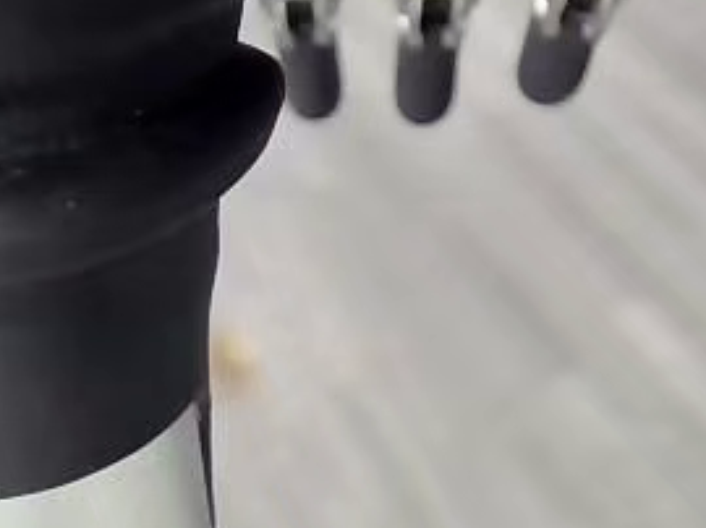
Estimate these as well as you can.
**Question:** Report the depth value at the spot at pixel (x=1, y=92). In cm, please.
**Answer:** It's roughly 4.4 cm from the lens.

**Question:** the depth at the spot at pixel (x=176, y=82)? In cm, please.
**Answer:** I'd estimate 5.0 cm.

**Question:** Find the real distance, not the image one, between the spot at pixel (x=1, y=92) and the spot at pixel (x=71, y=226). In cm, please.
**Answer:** Close to 0.9 cm.

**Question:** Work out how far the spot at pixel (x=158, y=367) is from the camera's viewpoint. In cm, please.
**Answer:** Roughly 6.2 cm.

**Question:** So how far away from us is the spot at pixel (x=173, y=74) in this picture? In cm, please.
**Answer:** It's 4.9 cm away.

